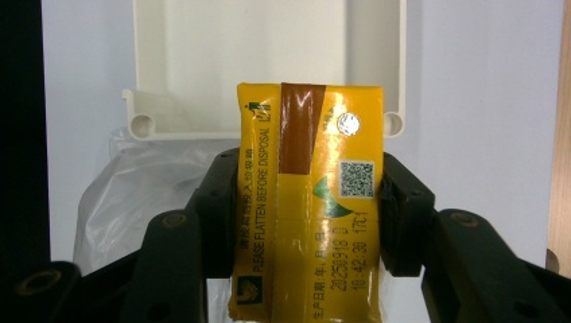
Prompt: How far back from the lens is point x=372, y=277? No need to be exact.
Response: about 3 in

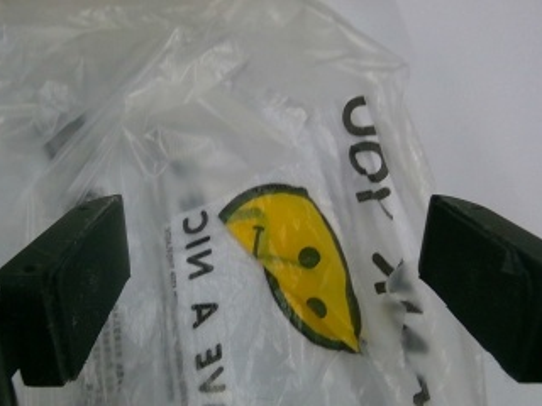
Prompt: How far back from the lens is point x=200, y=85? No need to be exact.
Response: about 8 in

